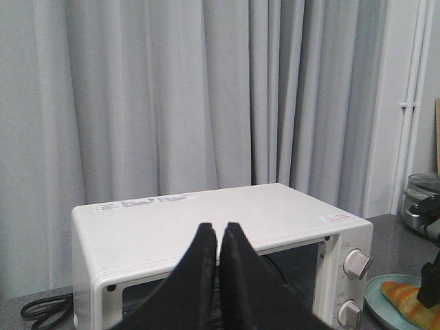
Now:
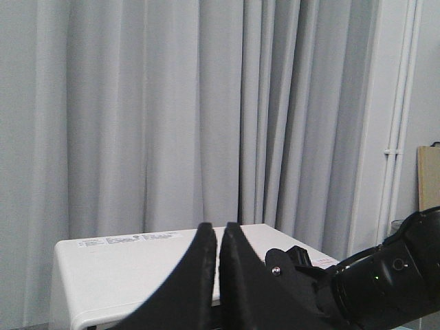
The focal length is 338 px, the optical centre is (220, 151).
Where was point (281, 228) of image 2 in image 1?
[295, 187]
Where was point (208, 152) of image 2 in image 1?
[218, 114]
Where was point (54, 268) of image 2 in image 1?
[73, 232]
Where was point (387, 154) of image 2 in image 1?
[404, 107]
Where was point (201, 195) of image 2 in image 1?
[214, 157]
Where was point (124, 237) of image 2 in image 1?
[139, 200]
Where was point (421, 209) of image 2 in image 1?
[438, 162]
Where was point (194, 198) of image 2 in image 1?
[207, 160]
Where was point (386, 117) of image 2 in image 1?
[403, 67]
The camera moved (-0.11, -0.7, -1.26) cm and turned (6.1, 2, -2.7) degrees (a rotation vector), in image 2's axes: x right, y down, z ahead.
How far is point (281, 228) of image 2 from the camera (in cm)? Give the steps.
In image 1: (295, 187)
Lens distortion: small
Without the rotation = (295, 187) rotated by (-6.1, -2, 2.7) degrees = (281, 227)
Disparity in y = 227 - 228 = -1 px, too small to triangulate
Depth by eye: about 92.2 cm
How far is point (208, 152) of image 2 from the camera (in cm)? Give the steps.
In image 1: (218, 114)
Lens distortion: small
Without the rotation = (218, 114) rotated by (-6.1, -2, 2.7) degrees = (207, 150)
Disparity in y = 150 - 152 = -2 px, too small to triangulate
Depth by eye: about 78.4 cm
